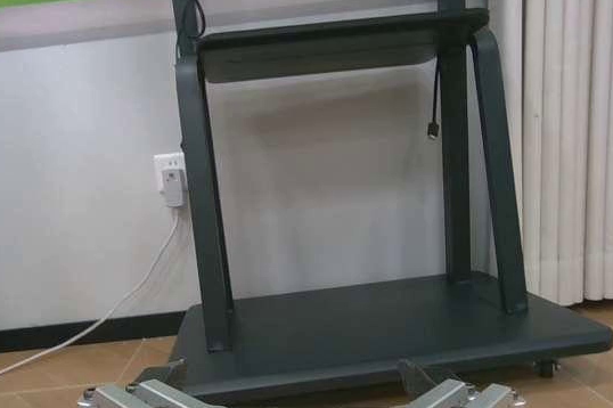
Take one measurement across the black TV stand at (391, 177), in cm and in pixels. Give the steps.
Physical span ~ 56.1 cm
Edge pixels: (391, 16), (392, 379)
Span in the image = sqrt((392 - 391)**2 + (379 - 16)**2) = 363 px
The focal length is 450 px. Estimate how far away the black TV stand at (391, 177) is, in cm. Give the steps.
Distance = focal length * physical span / span in the image = 450 * 56.1 / 363 = 69.5 cm
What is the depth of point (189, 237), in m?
1.06
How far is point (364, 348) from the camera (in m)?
0.72
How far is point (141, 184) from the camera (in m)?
1.04
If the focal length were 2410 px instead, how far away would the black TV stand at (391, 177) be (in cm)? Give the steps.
Distance = focal length * physical span / span in the image = 2410 * 56.1 / 363 = 372.5 cm
